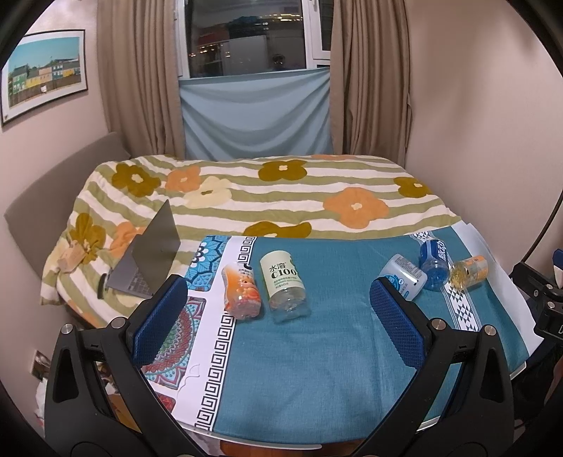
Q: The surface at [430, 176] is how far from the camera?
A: 1.099 m.
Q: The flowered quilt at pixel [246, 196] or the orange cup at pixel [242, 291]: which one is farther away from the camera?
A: The flowered quilt.
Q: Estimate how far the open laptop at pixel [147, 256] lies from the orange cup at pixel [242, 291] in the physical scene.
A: 0.406 m.
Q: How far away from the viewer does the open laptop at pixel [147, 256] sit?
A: 0.547 m.
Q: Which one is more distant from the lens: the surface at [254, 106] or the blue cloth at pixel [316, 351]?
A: The surface at [254, 106].
